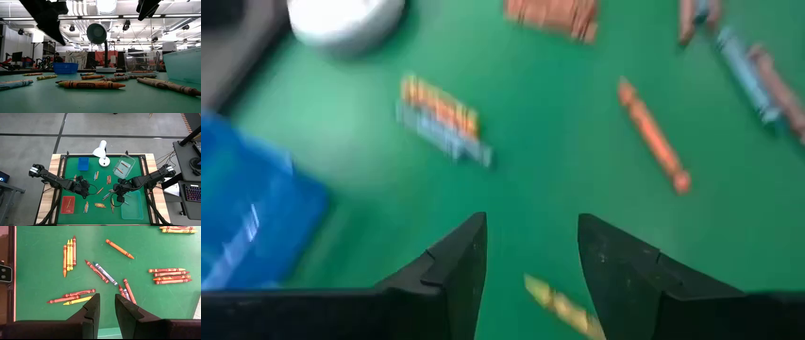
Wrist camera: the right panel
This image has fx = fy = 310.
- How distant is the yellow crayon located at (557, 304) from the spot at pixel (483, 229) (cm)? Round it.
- 13 centimetres
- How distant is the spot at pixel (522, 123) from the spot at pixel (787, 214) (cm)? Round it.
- 19 centimetres
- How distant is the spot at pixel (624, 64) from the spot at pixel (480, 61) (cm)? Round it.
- 12 centimetres
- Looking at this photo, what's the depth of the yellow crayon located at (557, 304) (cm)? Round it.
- 20 centimetres
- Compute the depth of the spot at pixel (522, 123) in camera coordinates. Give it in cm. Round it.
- 25 centimetres
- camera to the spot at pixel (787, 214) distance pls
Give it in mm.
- 188 millimetres
